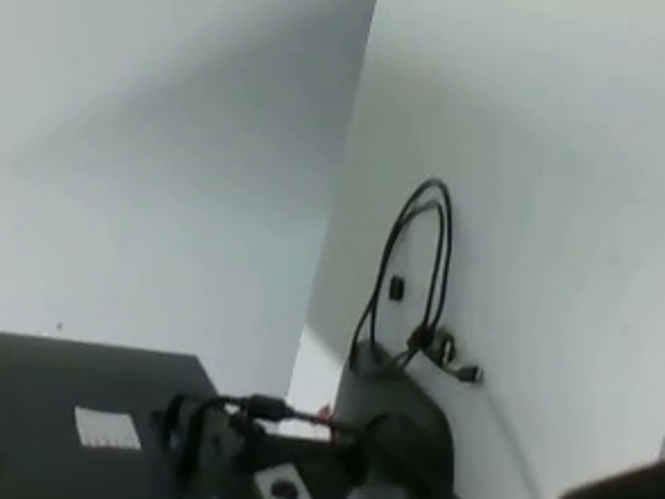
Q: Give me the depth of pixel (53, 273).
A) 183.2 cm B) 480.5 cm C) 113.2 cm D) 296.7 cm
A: C
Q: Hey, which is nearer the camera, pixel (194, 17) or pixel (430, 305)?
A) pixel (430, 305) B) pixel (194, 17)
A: A
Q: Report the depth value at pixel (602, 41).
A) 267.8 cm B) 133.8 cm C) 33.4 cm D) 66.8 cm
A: D
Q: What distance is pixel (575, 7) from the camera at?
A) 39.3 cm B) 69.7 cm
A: B
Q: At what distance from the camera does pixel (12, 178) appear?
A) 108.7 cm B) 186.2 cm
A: A
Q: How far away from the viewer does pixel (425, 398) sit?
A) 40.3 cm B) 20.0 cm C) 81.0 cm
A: C
